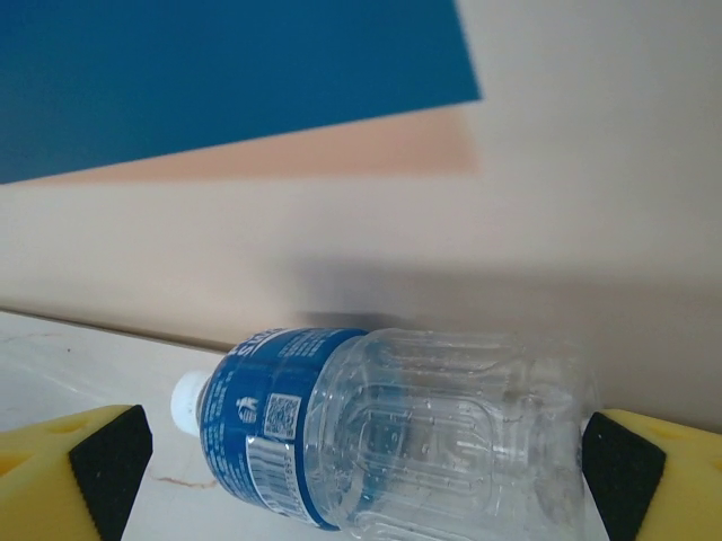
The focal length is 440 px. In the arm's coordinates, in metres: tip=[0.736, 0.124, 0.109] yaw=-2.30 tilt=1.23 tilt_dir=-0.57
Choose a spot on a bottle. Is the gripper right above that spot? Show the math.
Bottle: at (389, 434)
Going straight down, the gripper lands at: (449, 506)
Error right in the picture ≈ -0.014 m
Error up in the picture ≈ 0.021 m
Picture right, in the arm's axes = (cos(yaw), sin(yaw)) = (cos(-2.30), sin(-2.30)) = (-0.666, -0.746)
Picture up, in the arm's axes = (-sin(yaw), cos(yaw)) = (0.746, -0.666)
Move = error right × picture right + error up × picture up = -0.014 × (-0.666, -0.746) + 0.021 × (0.746, -0.666) = (0.025, -0.004) m
Target = tip + move = (0.736, 0.124) + (0.025, -0.004) = (0.761, 0.120) m
Distance to move = √(0.025² + (-0.004)²) = 0.025 m
Lined up (within 0.02 m)? 0.025 ≥ 0.02, so no
